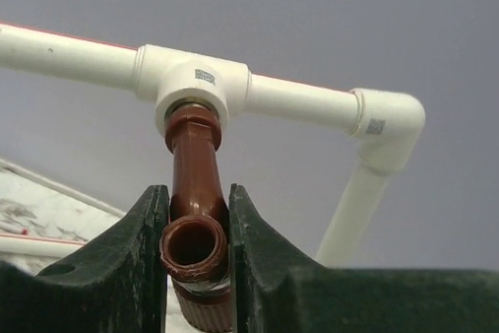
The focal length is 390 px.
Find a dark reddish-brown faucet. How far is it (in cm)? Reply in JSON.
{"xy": [194, 243], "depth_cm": 11.8}
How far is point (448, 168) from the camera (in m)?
0.48
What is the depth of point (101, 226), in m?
0.63
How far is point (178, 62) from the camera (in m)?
0.21
